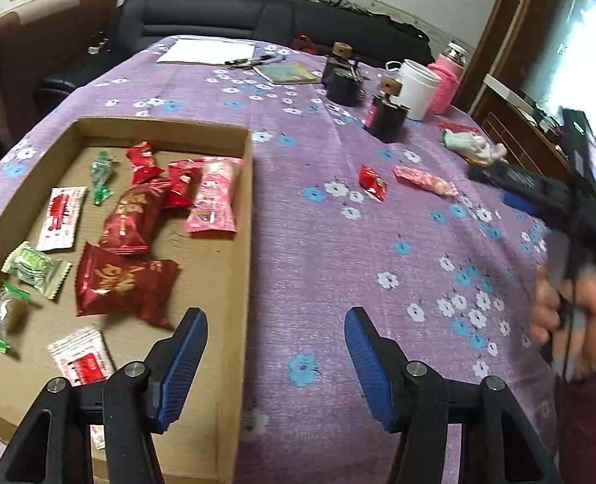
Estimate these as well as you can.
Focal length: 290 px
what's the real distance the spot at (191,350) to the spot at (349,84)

18.0 in.

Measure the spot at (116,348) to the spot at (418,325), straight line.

8.9 in.

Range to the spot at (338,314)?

8.1 in.

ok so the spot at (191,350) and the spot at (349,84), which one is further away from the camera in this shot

The spot at (349,84).

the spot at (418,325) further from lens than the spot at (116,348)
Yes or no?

Yes.

